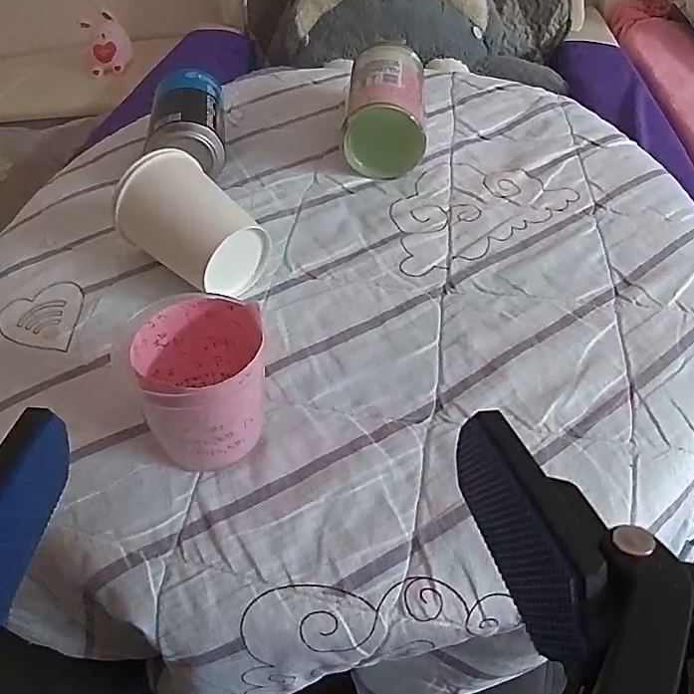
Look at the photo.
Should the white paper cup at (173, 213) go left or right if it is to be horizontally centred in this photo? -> right
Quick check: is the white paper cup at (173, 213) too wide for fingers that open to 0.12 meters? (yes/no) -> no
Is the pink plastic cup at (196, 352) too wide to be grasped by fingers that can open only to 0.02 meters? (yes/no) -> yes
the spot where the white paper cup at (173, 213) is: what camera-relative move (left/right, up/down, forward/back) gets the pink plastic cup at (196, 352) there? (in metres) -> left by 0.024, then up by 0.070, then forward by 0.095
